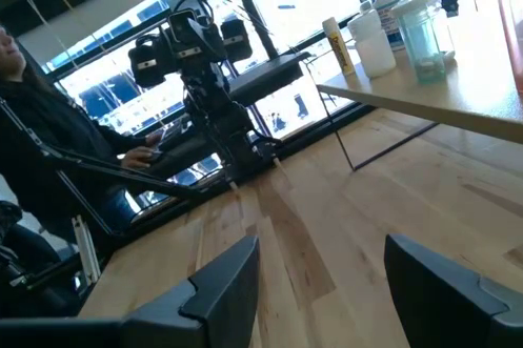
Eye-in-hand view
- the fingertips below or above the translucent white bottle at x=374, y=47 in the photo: below
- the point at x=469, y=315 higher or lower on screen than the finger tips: lower
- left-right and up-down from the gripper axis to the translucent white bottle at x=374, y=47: right by 6.8 centimeters, up by 7.0 centimeters
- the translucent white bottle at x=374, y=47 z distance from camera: 34.3 centimeters
